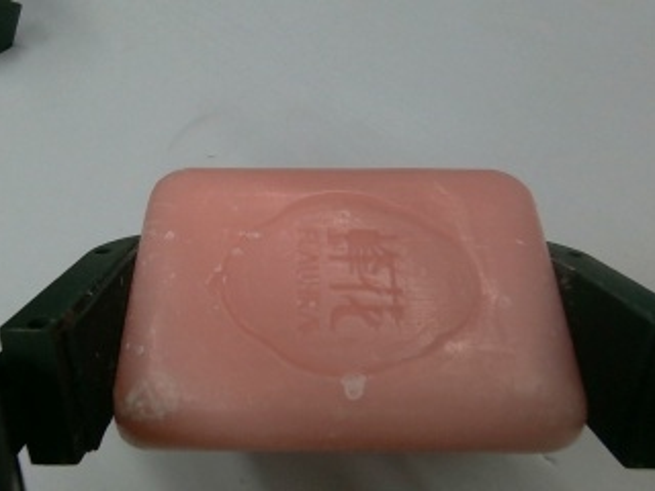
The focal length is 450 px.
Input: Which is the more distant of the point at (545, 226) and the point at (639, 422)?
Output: point at (545, 226)
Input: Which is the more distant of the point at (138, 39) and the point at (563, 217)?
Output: point at (138, 39)
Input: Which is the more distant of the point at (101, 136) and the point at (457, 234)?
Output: point at (101, 136)
